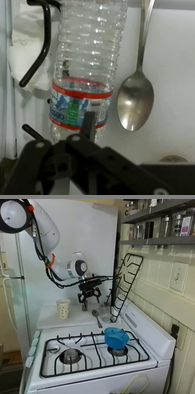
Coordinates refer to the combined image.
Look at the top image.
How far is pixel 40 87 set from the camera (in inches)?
10.49

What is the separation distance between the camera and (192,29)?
20.2 centimetres

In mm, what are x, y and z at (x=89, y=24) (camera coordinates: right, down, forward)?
(-7, -69, 190)

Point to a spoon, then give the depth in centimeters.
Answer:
(136, 103), 21.9 centimeters

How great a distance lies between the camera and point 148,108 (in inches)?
8.58

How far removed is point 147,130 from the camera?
0.242 meters

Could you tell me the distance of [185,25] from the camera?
0.669ft

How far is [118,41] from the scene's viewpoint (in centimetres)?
20.4

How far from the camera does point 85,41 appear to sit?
19.3 cm

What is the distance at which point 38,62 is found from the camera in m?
0.213

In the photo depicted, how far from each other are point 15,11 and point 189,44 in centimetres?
21.4

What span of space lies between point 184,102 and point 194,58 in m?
0.050

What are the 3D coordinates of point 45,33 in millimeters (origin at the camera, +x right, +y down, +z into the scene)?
(-55, -68, 215)

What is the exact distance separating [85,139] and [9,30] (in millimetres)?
223

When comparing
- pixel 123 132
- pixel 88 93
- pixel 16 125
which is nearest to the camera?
pixel 88 93

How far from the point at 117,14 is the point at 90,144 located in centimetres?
13.9

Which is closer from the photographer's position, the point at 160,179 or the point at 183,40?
the point at 160,179

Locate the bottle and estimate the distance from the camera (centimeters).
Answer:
(91,51), 19.3 centimeters

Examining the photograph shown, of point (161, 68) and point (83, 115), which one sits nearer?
point (83, 115)
